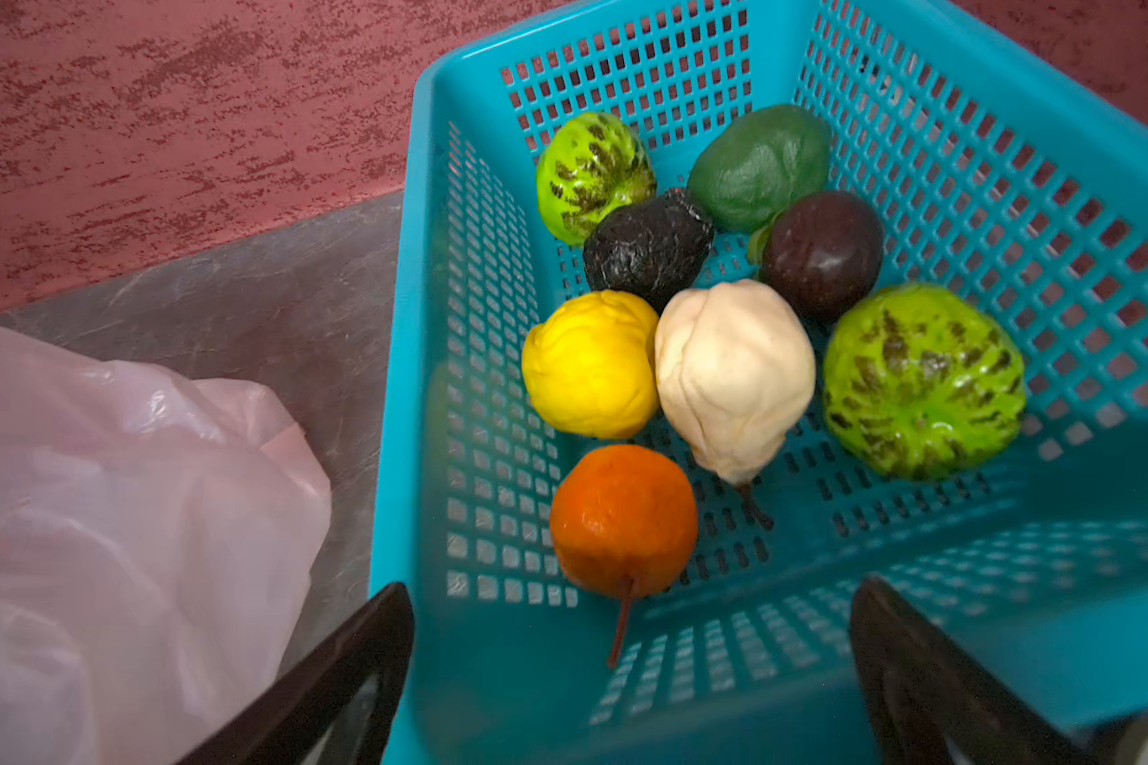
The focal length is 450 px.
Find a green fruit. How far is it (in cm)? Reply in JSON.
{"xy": [924, 370], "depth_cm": 15.7}
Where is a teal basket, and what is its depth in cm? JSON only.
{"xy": [1090, 559], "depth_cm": 12.1}
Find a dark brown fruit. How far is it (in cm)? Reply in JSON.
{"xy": [821, 260], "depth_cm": 20.9}
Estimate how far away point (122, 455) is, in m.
0.163
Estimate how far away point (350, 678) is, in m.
0.076
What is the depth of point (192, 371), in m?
0.342
